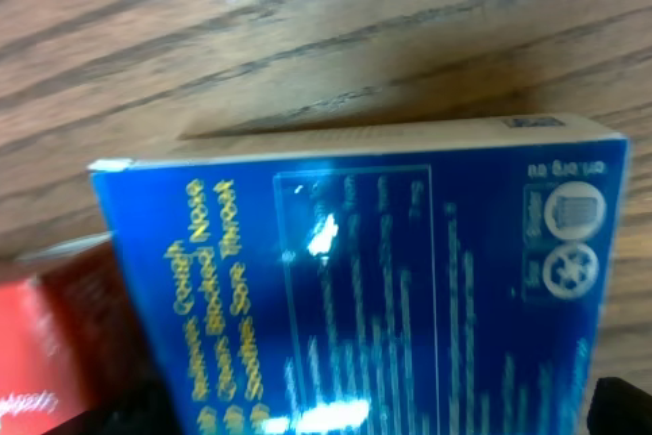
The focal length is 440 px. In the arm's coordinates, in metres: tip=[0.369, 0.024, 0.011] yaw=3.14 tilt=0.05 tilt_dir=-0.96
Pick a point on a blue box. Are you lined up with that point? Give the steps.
Blue box: at (365, 264)
Spot straight below the gripper: (377, 402)
Gap right in the picture ~ -0.001 m
Gap up in the picture ~ 0.038 m
Picture right, in the arm's axes = (cos(yaw), sin(yaw)) = (cos(3.14), sin(3.14)) = (-1.000, 0.002)
Picture up, in the arm's axes = (-sin(yaw), cos(yaw)) = (-0.002, -1.000)
Move = gap right * picture right + gap up * picture up = -0.001 * (-1.000, 0.002) + 0.038 * (-0.002, -1.000) = (0.001, -0.038) m
Target = tip + move = (0.369, 0.024) + (0.001, -0.038) = (0.370, -0.014) m
Distance to move = sqrt(0.001**2 + (-0.038)**2) = 0.038 m
Lined up (within 0.02 m)? 0.038 >= 0.02, so no
